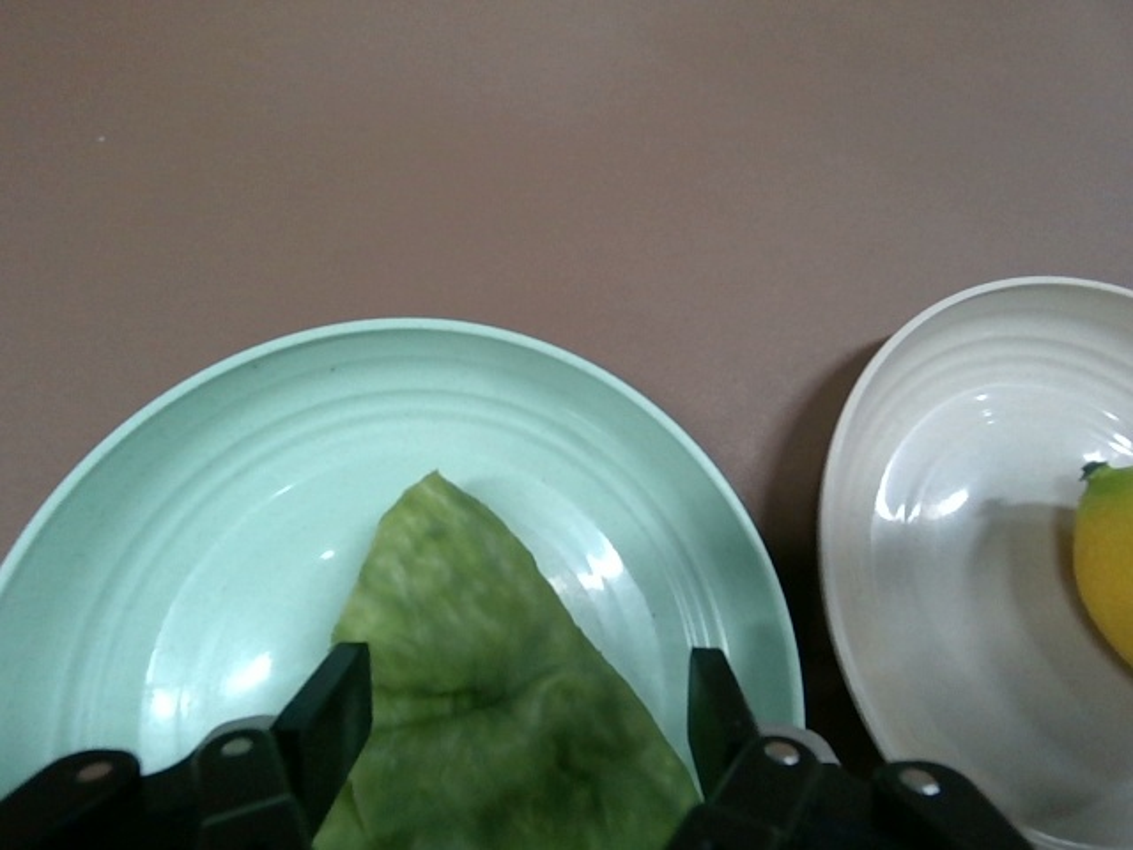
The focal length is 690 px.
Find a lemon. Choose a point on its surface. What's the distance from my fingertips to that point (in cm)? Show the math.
Where the fingertips would meet: at (529, 692), depth ≈ 16.4 cm
Lemon: at (1103, 521), depth ≈ 20.0 cm
Ahead = object depth − fingertip depth = 20.0 − 16.4 = 3.6 cm
Right of the fingertips ≈ 16.7 cm
Down from the fingertips ≈ -3.6 cm
Total distance = √(ahead² + right² + down²) = √(3.6² + 16.7² + (-3.6)²) = 17.5 cm
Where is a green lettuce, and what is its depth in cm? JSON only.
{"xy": [508, 742], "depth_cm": 16.3}
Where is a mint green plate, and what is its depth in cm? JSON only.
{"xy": [174, 585], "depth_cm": 17.6}
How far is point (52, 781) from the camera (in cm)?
9.9
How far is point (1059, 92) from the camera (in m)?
0.292
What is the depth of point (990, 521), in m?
0.225
